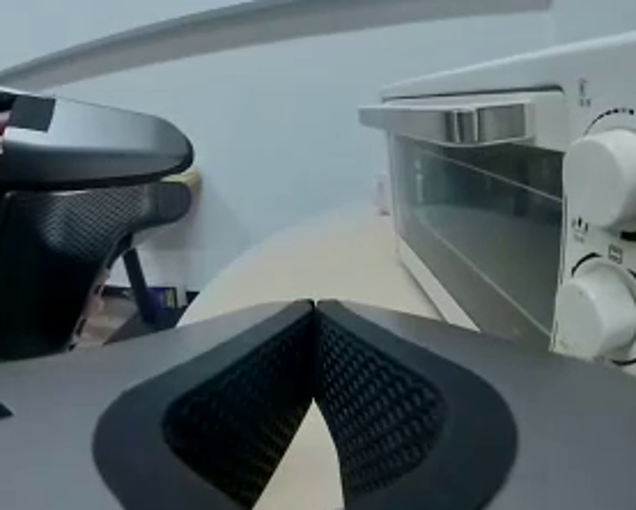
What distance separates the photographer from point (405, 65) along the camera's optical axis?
1226mm

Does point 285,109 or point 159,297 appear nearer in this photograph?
point 285,109

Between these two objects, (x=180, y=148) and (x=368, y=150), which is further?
(x=368, y=150)

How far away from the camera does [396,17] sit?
3.754ft

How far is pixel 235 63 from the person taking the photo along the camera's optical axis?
1.32 meters

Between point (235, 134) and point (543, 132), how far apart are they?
147.8cm

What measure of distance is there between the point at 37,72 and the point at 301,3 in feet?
5.29

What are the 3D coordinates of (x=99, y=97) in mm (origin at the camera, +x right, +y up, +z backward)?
(-1147, 730, -1488)

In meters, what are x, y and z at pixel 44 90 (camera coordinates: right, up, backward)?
(-1.587, 0.803, -1.526)

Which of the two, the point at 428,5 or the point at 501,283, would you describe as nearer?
the point at 501,283

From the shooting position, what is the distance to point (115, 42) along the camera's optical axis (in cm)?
133.7

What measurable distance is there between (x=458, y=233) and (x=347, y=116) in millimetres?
1178

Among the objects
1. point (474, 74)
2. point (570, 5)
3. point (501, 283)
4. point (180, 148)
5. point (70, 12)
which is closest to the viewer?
point (180, 148)

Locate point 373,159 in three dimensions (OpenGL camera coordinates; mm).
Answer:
(235, 392, -1416)

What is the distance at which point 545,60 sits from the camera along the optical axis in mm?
123

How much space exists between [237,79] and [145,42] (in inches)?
20.86

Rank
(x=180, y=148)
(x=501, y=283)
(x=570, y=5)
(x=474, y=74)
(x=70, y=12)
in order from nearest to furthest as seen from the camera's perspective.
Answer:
1. (x=180, y=148)
2. (x=474, y=74)
3. (x=501, y=283)
4. (x=570, y=5)
5. (x=70, y=12)

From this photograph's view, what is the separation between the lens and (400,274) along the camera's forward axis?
1.692 ft

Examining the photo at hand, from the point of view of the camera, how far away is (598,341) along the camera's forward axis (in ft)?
0.44

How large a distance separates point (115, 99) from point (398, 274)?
167.4cm

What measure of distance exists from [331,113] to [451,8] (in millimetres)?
681

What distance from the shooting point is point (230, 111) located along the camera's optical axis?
1417mm

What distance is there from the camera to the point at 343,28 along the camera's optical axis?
1.20m
